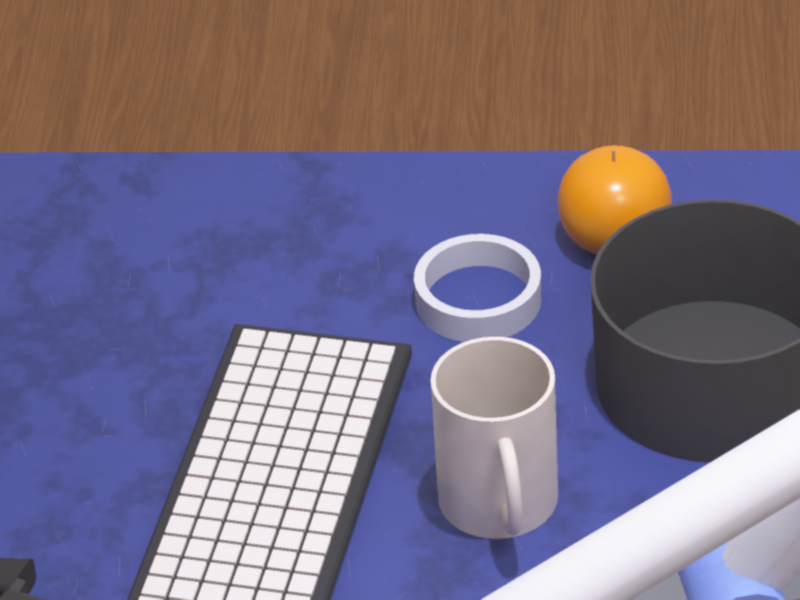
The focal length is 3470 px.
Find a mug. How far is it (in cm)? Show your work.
Pixel: (495, 437)
Endpoints: (491, 337), (498, 538)
Size in the image = √((498 − 491)² + (538 − 337)²) = 201 px
True size ≈ 13.5 cm
Distance from the camera = focal length × true size ÷ size in the image = 3470 × 13.5 ÷ 201 = 233.1 cm
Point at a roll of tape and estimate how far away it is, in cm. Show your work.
Pixel: (477, 255)
Endpoints: (415, 293), (540, 280)
Size in the image = √((540 − 415)² + (293 − 280)²) = 126 px
True size ≈ 9.0 cm
Distance from the camera = focal length × true size ÷ size in the image = 3470 × 9.0 ÷ 126 = 247.9 cm
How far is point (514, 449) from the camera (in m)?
2.266
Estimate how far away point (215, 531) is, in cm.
232.9
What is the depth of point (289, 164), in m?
2.642
